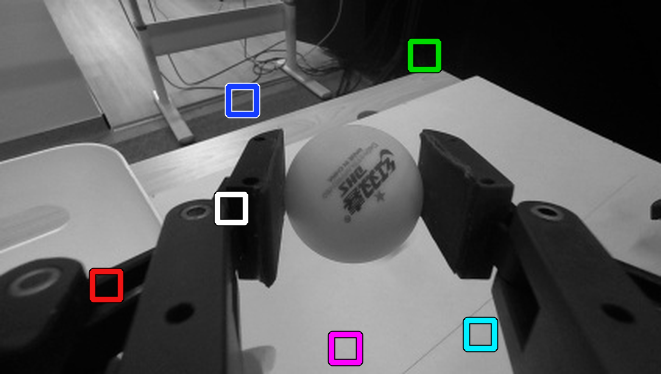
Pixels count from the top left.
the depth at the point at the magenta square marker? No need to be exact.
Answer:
~27 centimeters
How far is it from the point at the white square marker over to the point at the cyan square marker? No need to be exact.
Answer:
~28 centimeters
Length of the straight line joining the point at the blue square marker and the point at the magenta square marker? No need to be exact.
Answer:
~180 centimeters
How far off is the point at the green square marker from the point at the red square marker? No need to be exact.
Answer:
~174 centimeters
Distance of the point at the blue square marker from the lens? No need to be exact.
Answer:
~189 centimeters
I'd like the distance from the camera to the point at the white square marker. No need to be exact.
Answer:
~8 centimeters
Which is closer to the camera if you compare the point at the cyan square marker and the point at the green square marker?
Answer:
The point at the cyan square marker
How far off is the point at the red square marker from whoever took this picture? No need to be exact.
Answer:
~7 centimeters
